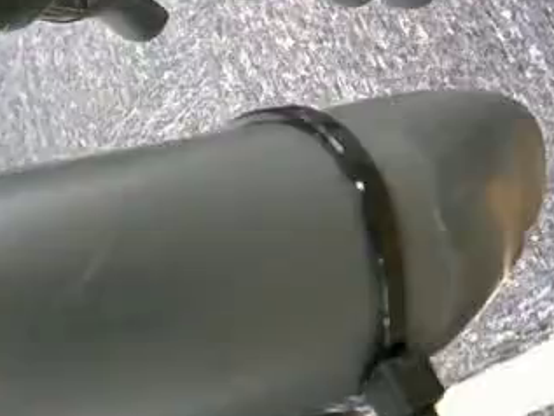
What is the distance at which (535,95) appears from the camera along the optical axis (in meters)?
0.653

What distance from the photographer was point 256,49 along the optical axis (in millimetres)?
908

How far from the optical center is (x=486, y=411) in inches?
26.08

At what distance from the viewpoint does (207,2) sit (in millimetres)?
979

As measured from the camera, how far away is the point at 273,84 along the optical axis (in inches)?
34.67

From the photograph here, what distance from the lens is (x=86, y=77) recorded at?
118.0 cm

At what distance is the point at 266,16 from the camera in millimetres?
898
